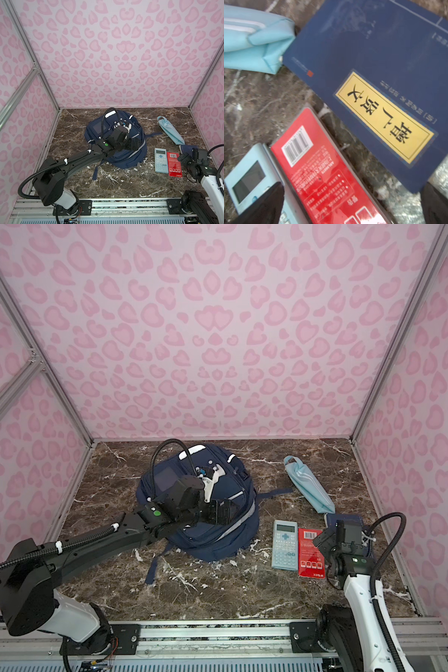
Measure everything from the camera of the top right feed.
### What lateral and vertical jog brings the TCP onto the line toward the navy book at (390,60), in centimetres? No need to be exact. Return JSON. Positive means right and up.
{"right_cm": 4, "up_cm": 6}

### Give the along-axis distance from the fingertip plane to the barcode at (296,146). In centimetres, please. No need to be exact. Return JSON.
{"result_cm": 7}

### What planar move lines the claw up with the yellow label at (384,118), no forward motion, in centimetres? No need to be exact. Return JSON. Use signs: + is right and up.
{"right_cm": 3, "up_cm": 1}

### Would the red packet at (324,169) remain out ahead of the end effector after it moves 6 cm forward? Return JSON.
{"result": false}

